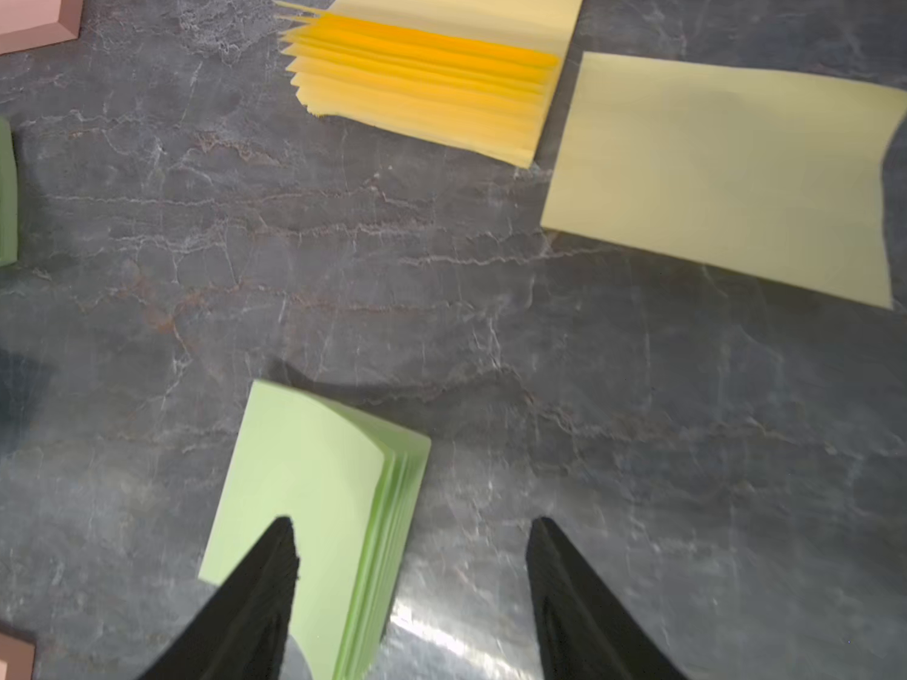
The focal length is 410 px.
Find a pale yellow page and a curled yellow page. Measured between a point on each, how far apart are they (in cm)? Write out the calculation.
Pale yellow page: pixel (723, 166), depth ~ 14.6 cm
Curled yellow page: pixel (432, 55), depth ~ 16.5 cm
Gap across the image ~ 11.3 cm
Depth gap = 16.5 - 14.6 = 1.9 cm
Distance = sqrt(gap across the image**2 + depth gap**2) = sqrt(11.3**2 + 1.9**2) = 11.5 cm
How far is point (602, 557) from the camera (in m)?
0.142
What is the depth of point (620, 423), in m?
0.146
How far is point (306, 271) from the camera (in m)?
0.183
